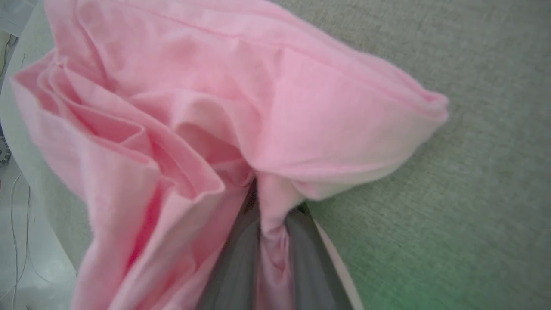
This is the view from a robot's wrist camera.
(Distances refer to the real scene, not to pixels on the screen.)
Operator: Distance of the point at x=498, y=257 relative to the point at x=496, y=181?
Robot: 2.4 cm
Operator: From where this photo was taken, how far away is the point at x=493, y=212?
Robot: 6.5 cm
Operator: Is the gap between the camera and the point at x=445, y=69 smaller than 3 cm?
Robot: No
